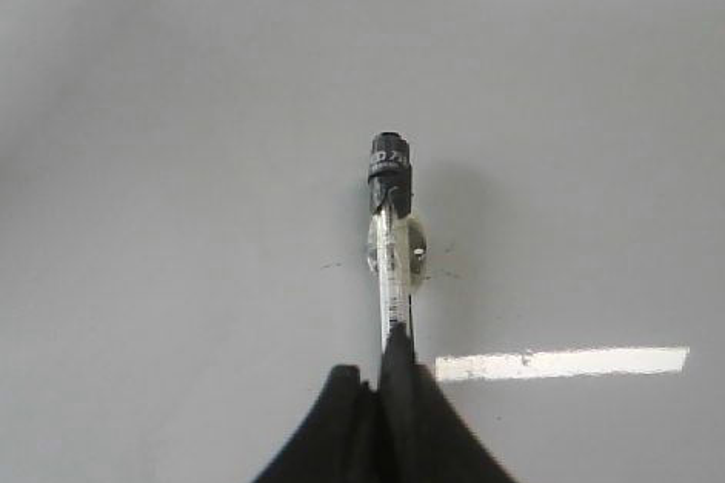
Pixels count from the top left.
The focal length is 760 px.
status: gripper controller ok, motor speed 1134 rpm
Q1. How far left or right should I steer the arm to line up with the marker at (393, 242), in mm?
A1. 9 millimeters right

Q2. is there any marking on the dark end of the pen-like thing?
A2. yes, there's some small light lettering printed around it.

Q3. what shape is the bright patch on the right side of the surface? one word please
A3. rectangle

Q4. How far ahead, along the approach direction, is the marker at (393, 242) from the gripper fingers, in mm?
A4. 237 millimeters

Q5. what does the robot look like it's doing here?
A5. it seems to be reaching for or gripping the pen-like object on the surface.

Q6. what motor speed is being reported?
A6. 1134 rpm

